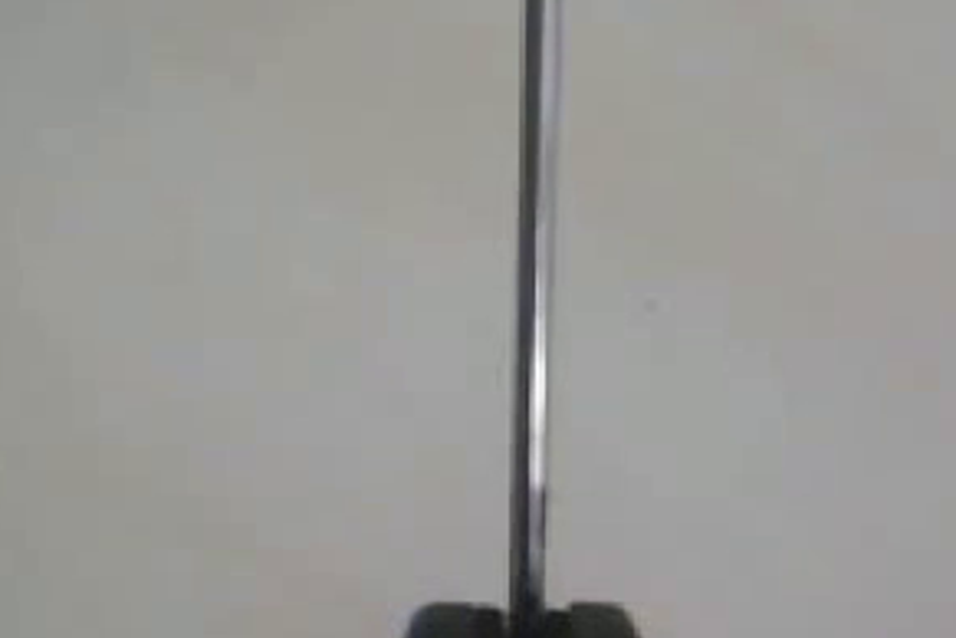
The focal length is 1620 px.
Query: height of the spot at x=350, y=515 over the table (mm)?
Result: About 0 mm.
